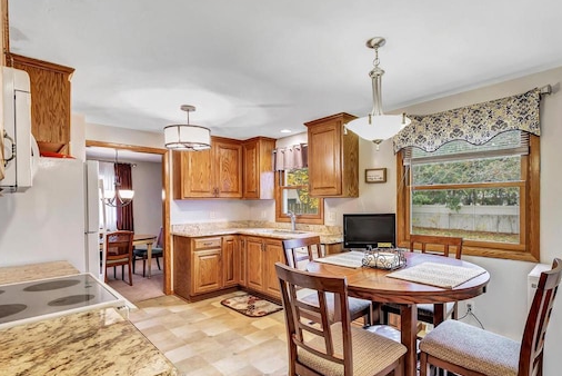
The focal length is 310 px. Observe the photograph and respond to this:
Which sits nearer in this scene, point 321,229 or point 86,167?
point 86,167

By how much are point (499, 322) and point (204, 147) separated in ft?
10.5

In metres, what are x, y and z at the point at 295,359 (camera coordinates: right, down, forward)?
(0.08, 0.89, 1.56)

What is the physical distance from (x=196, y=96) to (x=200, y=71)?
1.88ft

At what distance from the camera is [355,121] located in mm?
2012

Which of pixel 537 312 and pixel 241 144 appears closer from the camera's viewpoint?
pixel 537 312

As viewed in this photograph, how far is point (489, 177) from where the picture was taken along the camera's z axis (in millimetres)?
2672

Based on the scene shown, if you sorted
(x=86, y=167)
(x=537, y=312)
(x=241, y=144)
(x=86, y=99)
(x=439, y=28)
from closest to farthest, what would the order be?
(x=537, y=312), (x=439, y=28), (x=86, y=167), (x=86, y=99), (x=241, y=144)

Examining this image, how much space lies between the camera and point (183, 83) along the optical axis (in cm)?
281

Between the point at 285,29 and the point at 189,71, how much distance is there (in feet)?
3.20

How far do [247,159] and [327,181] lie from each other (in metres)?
1.80

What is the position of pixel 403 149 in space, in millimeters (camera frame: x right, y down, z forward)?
(1315, -403, 3228)

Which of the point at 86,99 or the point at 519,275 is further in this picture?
the point at 86,99

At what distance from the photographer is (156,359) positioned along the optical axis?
31.9 inches

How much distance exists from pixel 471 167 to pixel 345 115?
4.76 feet

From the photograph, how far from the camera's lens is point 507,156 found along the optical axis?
255 centimetres

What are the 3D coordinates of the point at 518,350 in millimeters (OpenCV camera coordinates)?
(1169, 801, 1391)

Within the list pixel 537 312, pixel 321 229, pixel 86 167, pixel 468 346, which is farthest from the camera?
pixel 321 229

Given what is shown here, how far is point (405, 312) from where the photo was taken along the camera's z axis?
5.17 ft

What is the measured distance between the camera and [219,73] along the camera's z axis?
2586 mm

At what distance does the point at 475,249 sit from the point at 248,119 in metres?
2.84

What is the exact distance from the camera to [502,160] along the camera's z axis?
259 centimetres

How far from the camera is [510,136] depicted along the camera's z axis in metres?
2.54
